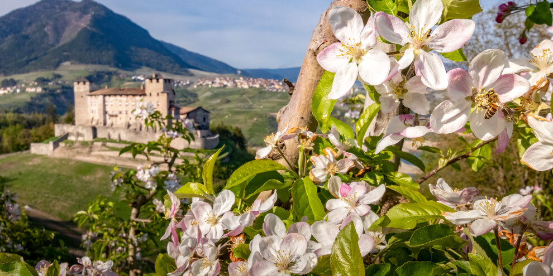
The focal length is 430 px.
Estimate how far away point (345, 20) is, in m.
0.217
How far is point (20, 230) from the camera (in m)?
0.316
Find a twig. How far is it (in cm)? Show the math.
Position in the image: (453, 161)
Edge pixels: (416, 182), (496, 138)
Apparent span = √((496 − 416)² + (182 − 138)²) = 91 px
Real span ≈ 4.8 cm
Distance from the camera = focal length × real span ÷ apparent span = 430 × 4.8 ÷ 91 = 22.7 cm
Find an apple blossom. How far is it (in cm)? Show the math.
Position in the image: (476, 96)
Edge pixels: (441, 132), (504, 53)
Apparent span = √((504 − 441)² + (132 − 53)²) = 101 px
Real span ≈ 5.1 cm
Distance from the camera = focal length × real span ÷ apparent span = 430 × 5.1 ÷ 101 = 21.7 cm
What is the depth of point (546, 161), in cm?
21.5
